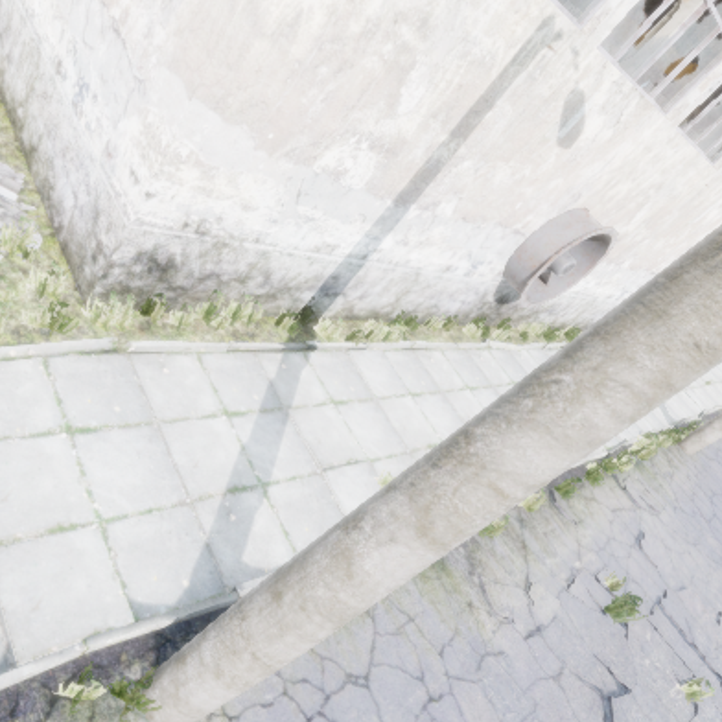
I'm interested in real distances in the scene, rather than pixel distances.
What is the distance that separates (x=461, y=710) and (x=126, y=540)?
405 cm

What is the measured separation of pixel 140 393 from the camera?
6493 millimetres

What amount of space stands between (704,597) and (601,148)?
865 centimetres

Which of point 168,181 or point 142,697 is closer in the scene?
point 142,697

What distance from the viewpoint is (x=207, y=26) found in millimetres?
5178

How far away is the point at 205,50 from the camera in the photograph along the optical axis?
520cm

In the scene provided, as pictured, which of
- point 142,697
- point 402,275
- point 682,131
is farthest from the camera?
point 682,131

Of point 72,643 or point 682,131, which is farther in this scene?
point 682,131

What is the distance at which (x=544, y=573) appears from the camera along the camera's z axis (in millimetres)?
9279

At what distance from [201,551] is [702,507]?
13977 mm

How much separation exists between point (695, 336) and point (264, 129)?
199 inches

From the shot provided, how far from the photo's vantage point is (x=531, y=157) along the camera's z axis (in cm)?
948

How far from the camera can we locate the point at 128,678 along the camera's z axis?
4547 mm

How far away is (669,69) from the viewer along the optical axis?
21509 millimetres

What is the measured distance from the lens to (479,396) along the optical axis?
11926 millimetres

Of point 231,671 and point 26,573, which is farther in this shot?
point 26,573

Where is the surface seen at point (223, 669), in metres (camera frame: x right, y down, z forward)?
(-0.94, 2.07, 3.90)

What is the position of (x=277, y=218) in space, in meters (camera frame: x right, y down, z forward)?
(-1.10, -1.81, 7.36)

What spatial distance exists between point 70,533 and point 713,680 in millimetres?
10342

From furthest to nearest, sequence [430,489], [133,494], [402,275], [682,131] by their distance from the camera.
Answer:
[682,131] → [402,275] → [133,494] → [430,489]

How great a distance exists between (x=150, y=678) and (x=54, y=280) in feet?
15.1

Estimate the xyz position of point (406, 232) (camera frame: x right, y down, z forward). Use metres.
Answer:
(0.64, -2.00, 9.30)

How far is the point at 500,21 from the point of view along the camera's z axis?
675 centimetres
